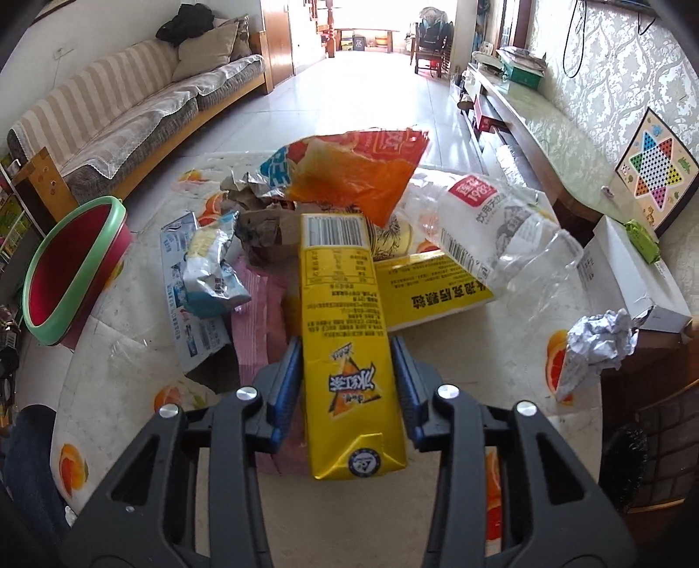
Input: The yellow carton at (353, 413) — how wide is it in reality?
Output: About 34mm, judging by the image.
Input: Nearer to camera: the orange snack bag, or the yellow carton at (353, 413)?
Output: Closer: the yellow carton
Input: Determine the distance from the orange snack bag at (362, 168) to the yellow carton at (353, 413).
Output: Roughly 134mm in a straight line.
